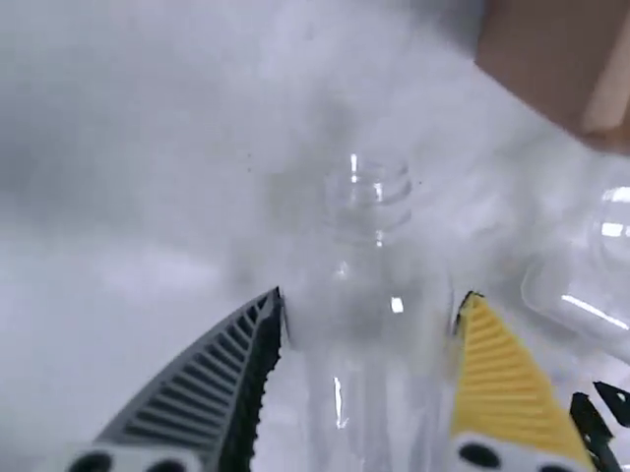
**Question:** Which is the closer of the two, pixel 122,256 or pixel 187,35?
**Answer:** Pixel 187,35 sits closer.

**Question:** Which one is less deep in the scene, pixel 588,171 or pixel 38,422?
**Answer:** Pixel 588,171, it seems.

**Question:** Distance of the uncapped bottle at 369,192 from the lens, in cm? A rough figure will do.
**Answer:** 12 cm from the camera.

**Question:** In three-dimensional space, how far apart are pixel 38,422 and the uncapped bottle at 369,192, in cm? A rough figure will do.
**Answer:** My estimate is 16 cm.

